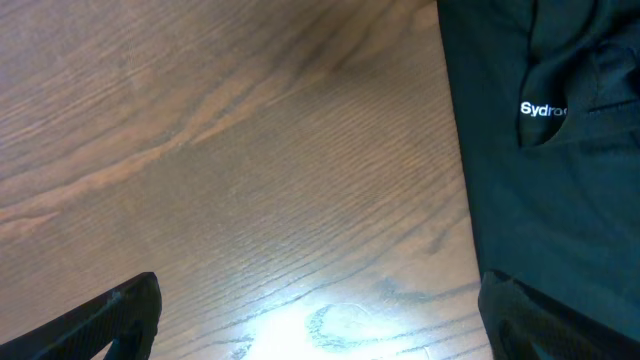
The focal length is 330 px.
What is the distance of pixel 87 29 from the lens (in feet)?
0.990

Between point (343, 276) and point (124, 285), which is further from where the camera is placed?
point (343, 276)

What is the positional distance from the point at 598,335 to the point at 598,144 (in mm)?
274

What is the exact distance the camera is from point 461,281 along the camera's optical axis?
277 millimetres

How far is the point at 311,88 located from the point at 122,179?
0.192 meters

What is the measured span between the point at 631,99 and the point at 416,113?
0.163 meters

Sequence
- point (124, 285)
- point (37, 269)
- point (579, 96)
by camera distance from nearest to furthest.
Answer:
point (124, 285) < point (579, 96) < point (37, 269)

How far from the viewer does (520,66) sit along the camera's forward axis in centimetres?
26.5

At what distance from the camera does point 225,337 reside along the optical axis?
287 millimetres

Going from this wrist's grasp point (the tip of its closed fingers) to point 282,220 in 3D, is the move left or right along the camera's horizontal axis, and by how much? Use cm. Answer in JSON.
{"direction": "left", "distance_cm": 3.0}

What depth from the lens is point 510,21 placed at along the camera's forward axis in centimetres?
26.6

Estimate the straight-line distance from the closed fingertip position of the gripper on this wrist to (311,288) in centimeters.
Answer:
19.9

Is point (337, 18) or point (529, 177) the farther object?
point (337, 18)

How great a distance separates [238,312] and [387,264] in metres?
0.138

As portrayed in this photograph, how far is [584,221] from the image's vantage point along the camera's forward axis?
265 mm

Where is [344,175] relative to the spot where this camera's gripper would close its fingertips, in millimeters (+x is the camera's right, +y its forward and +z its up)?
(24, 190, 38)

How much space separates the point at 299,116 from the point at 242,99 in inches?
2.13

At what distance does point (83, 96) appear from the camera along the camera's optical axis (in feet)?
0.985

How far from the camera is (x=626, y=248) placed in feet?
0.860

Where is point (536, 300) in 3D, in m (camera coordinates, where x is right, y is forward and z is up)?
(0.050, 0.074, -0.028)

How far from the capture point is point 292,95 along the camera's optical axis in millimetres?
289

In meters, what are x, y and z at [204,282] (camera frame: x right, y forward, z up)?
(-0.101, 0.289, -0.093)

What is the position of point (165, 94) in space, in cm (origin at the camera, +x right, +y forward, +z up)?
(-13.9, 29.6, 7.7)

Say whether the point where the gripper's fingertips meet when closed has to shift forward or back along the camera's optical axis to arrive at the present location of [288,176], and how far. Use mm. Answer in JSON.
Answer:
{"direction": "forward", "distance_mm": 193}

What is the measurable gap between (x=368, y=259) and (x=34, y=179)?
1.041 feet

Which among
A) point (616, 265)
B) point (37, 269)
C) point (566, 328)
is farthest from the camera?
point (37, 269)
